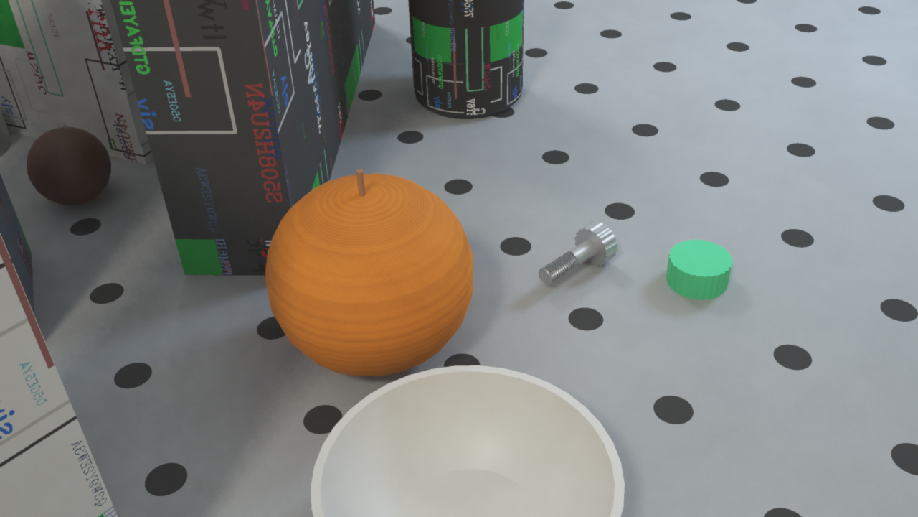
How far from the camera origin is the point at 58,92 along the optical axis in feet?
1.615

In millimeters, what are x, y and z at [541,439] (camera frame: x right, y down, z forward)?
(29, 63, 313)

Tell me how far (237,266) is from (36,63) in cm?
18.2

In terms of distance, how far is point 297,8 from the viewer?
0.404 metres

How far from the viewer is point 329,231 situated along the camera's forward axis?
32.1 centimetres

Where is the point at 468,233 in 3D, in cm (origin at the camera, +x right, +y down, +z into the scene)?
(0.5, -1.2, 43.8)

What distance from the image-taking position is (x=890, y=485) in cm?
31.3

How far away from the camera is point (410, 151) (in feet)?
1.646

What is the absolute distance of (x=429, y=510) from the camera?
0.305m

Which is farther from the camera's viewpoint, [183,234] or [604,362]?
[183,234]

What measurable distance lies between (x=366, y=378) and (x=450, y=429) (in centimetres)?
5.4

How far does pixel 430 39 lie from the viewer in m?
0.502

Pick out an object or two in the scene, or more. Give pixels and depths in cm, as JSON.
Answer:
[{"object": "cap", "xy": [698, 269], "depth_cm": 39.0}, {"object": "bolt", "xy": [587, 250], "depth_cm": 40.5}]

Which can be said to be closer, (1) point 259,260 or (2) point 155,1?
(2) point 155,1

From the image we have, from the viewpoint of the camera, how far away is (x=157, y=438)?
1.113 ft

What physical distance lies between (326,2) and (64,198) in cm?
16.6

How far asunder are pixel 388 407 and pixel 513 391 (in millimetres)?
44
